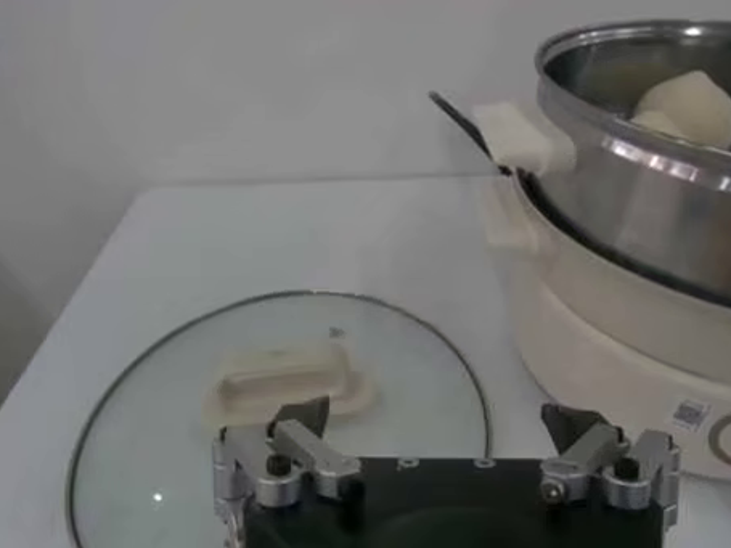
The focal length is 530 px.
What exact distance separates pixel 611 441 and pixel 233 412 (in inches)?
10.08

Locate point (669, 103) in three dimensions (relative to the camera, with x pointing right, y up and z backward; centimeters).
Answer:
(22.0, 12.3, -36.6)

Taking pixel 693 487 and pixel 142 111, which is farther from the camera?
pixel 142 111

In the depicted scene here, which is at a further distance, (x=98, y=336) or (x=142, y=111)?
(x=142, y=111)

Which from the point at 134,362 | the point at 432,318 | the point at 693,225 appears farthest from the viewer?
the point at 432,318

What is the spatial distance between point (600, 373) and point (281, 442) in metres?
0.245

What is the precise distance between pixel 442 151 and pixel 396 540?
22.60 inches

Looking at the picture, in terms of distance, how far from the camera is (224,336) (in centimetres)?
45.0

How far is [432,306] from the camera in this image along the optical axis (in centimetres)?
48.1

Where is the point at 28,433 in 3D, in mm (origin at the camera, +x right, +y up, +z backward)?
(-237, -112, -388)

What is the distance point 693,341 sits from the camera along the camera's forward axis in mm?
282

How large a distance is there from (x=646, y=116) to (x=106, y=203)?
60.4 cm

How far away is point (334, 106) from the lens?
61.5 centimetres

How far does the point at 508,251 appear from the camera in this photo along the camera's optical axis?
1.127ft

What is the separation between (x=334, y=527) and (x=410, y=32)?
54.5 centimetres

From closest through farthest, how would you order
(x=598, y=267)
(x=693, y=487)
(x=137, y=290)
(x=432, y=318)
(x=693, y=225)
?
(x=693, y=225)
(x=598, y=267)
(x=693, y=487)
(x=432, y=318)
(x=137, y=290)

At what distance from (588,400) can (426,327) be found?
0.151 metres

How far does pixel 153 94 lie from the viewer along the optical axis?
60.2cm

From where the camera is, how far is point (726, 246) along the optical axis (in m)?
0.247

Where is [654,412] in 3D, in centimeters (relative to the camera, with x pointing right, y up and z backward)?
(18.3, -8.7, -31.8)

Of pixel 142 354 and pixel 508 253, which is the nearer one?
pixel 508 253

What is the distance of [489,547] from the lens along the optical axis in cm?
12.5

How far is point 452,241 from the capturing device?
0.563 m
